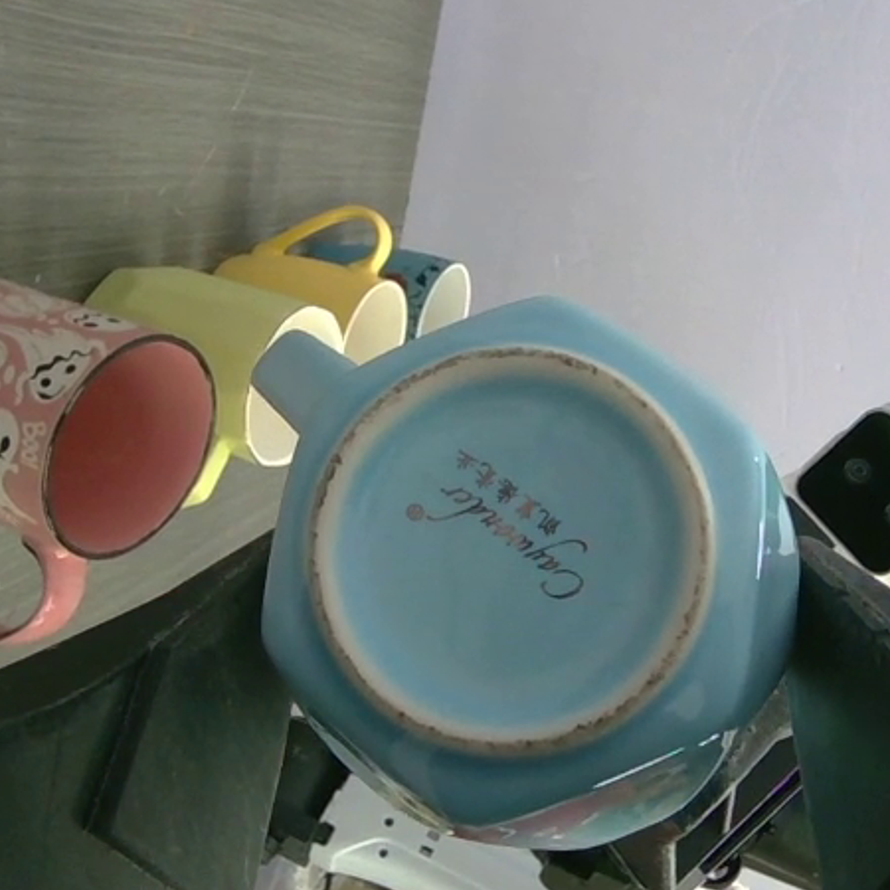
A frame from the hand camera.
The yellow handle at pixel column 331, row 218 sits 50.9 cm from the camera.
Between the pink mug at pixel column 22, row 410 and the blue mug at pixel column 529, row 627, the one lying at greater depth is the pink mug.
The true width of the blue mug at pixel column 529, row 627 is 6.6 cm.
